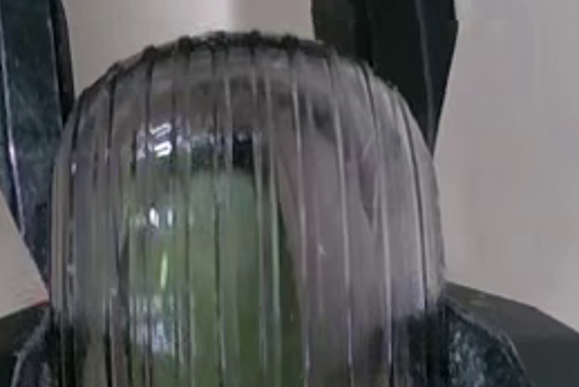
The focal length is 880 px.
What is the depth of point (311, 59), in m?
0.094
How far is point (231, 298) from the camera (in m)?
0.084
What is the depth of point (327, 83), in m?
0.091
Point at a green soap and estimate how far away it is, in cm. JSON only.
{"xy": [215, 361], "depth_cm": 8.4}
